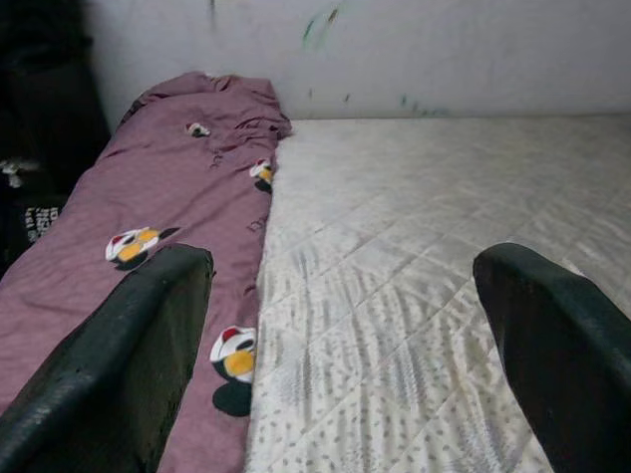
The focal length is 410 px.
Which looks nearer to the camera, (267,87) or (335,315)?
(335,315)

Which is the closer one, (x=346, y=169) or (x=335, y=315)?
(x=335, y=315)

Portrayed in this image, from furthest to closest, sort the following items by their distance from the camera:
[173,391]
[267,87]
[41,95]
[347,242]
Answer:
1. [267,87]
2. [41,95]
3. [347,242]
4. [173,391]

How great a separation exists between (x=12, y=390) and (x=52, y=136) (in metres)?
0.750

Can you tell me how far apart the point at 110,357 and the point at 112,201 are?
2.892 ft

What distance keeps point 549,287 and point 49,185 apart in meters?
1.212

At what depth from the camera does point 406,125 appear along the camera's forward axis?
124.9 centimetres

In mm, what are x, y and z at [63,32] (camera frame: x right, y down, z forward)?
(-587, -475, 940)

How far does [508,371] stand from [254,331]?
1.691 ft

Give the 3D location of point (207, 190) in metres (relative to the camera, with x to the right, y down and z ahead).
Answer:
(-0.230, -0.098, 0.867)

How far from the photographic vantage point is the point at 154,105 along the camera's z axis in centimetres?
114.6

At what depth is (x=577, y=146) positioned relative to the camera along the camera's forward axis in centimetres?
111.6

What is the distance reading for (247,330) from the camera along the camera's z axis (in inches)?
22.58

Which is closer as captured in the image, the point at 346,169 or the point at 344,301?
the point at 344,301

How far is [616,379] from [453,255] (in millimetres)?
695

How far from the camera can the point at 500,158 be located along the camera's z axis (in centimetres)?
105.8

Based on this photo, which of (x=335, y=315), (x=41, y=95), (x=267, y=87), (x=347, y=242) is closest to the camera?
(x=335, y=315)

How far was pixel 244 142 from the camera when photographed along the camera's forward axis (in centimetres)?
104.4

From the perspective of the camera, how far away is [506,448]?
0.447 m

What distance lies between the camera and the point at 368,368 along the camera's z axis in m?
0.534

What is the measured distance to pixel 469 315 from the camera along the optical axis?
0.609 metres

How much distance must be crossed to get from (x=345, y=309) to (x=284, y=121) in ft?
2.303

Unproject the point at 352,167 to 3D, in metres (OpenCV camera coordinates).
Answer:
(0.092, -0.172, 1.019)
